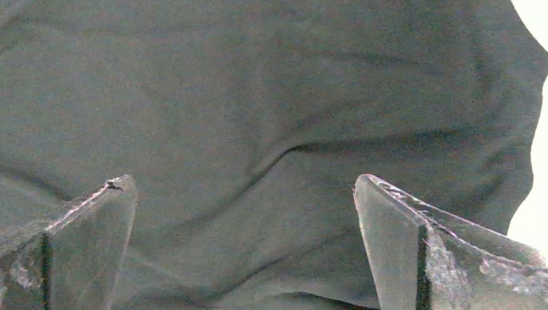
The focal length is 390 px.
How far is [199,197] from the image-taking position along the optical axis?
0.308 m

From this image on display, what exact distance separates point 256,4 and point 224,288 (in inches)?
8.60

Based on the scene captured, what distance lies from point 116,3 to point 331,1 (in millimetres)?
181

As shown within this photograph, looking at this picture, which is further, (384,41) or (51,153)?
(51,153)

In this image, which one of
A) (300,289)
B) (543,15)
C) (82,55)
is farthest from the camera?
(82,55)

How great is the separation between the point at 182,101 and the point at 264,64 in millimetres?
73

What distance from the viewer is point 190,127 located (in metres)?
0.306

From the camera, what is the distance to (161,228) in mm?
319

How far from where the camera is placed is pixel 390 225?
0.118 meters

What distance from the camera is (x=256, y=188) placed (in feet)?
0.963

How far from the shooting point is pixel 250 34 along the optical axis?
0.938ft

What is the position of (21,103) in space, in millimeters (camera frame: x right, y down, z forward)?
(-242, -49, 354)

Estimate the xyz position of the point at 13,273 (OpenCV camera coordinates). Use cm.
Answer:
(-5.0, 2.3, 7.1)

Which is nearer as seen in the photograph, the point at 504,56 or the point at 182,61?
the point at 504,56

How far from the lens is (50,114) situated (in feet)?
1.132

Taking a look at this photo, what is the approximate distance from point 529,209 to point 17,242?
0.878 feet

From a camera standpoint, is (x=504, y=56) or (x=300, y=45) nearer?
(x=504, y=56)

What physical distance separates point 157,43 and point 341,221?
199 millimetres

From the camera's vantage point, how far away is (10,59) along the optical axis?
35.5cm

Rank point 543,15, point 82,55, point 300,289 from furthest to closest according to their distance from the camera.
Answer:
point 82,55, point 300,289, point 543,15

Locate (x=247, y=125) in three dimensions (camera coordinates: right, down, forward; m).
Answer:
(-0.020, -0.022, 0.292)

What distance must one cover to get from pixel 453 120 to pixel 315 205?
106 mm

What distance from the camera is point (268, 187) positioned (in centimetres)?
29.1
